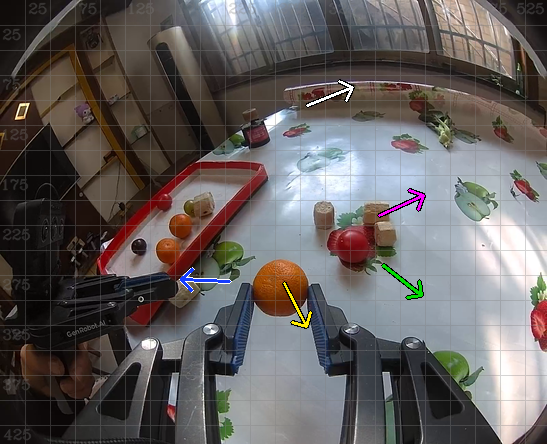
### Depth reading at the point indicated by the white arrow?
437 millimetres

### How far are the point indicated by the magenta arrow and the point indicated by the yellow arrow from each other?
221 millimetres

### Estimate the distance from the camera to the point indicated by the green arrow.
153 millimetres

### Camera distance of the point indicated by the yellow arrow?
171 millimetres

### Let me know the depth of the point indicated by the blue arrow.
218 millimetres

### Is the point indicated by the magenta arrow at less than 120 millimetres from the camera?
nope

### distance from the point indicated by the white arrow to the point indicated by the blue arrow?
587 millimetres

